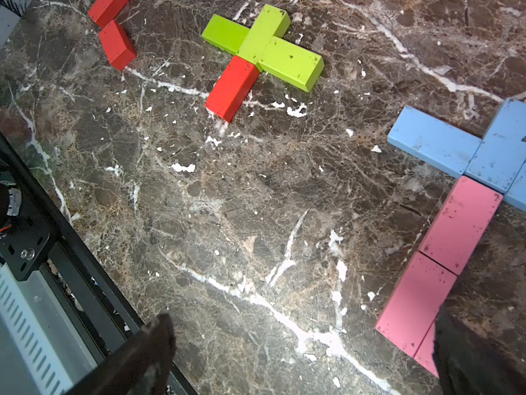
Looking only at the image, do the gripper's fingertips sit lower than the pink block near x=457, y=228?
Yes.
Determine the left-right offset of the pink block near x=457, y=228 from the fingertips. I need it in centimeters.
Right: 10.9 cm.
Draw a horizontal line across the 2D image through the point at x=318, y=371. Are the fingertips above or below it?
Above.
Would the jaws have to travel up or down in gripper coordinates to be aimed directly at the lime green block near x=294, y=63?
Up.
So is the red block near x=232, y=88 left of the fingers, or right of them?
Left.
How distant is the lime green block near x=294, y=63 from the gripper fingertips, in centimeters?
Roughly 21.7 cm.
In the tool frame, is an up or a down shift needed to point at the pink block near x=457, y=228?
Down.
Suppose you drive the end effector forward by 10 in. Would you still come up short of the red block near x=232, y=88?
No.
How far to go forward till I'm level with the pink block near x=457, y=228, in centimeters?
Roughly 8.7 cm.
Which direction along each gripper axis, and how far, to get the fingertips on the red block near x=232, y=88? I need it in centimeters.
Left: 7.3 cm, up: 4.7 cm, forward: 21.3 cm.
